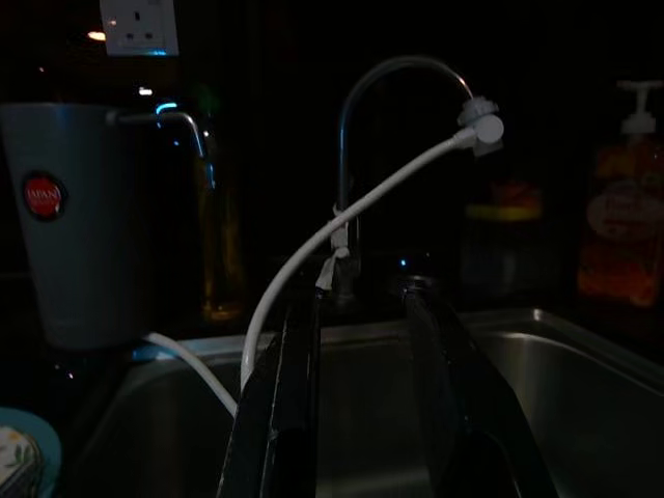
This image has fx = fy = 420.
If I'm looking through this camera, how far away is the spot at 213,303? Answer in cm.
Close to 50.6 cm.
If I'm looking through this camera, how far away is the spot at 623,180? Answer in cm.
Close to 50.5 cm.
If I'm looking through this camera, how far away is the spot at 431,385? Answer in cm.
Close to 7.9 cm.
If I'm looking through this camera, how far away is the spot at 114,195? Answer in cm.
Close to 39.8 cm.
If I'm looking through this camera, how far away is the spot at 292,384? Answer in cm.
Close to 7.0 cm.
